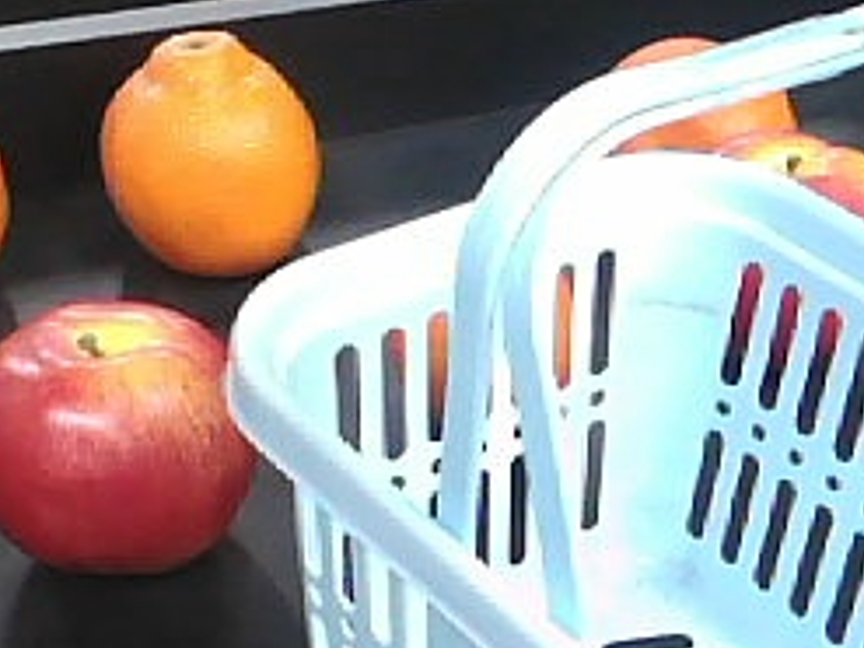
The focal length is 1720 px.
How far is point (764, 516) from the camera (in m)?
0.567
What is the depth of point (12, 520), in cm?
56.1
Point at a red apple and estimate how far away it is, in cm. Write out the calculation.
Location: (110, 460)
Endpoints: (65, 304), (146, 573)
Size in pixels = sqrt((146 - 65)^2 + (573 - 304)^2) = 281 px
Real size: about 9.4 cm
Distance from the camera = focal length * real size / size in pixels = 1720 * 9.4 / 281 = 57.5 cm
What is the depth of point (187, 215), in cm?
70.7
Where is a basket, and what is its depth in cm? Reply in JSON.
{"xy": [771, 558], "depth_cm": 58.7}
